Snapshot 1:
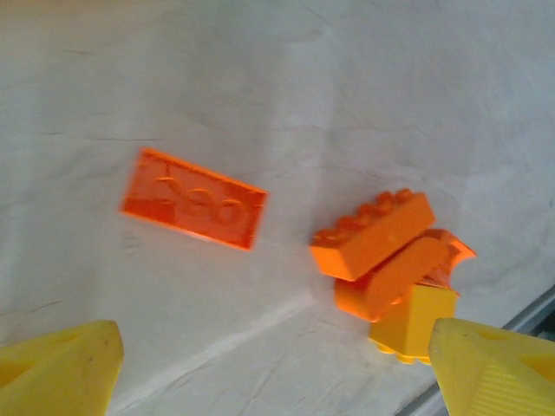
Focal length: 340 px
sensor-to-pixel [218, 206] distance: 6 inches
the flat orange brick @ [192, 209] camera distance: 6 inches
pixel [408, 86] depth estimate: 9 inches
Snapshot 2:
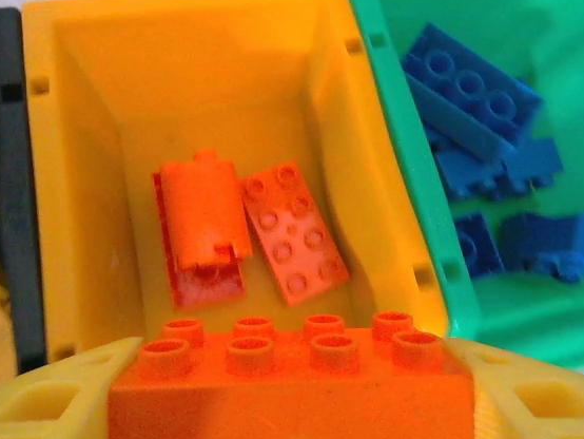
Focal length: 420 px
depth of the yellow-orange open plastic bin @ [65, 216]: 5 inches
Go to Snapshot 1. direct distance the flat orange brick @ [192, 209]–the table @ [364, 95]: 5 inches
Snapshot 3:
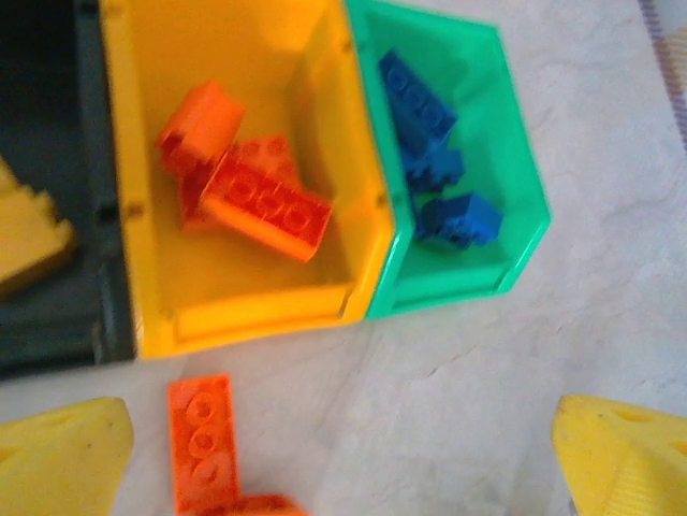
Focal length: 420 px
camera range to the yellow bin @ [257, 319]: 8 inches
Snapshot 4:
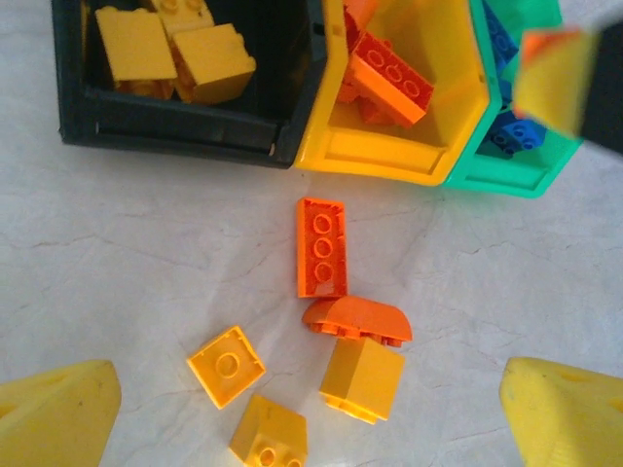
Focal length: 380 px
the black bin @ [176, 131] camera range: 8 inches
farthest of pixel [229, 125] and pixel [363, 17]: pixel [363, 17]
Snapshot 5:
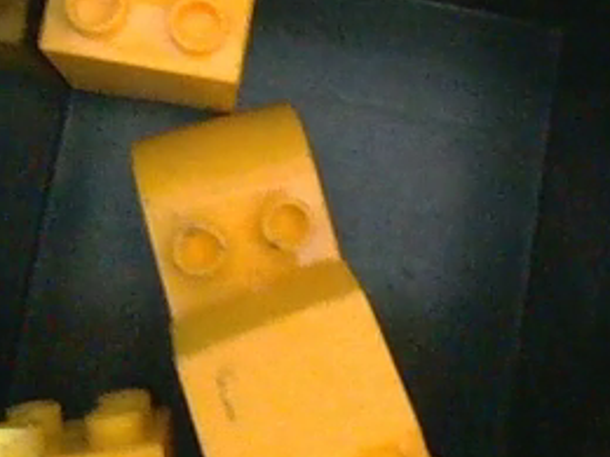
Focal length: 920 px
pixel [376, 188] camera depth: 7 inches
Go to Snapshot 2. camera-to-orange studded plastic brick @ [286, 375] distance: 3 inches
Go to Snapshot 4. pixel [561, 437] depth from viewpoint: 3 inches
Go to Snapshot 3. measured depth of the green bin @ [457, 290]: 11 inches
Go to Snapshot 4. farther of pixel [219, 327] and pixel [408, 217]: pixel [408, 217]
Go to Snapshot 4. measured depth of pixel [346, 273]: 10 inches
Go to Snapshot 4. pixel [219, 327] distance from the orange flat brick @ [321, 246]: 3 inches
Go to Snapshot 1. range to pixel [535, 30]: 11 inches
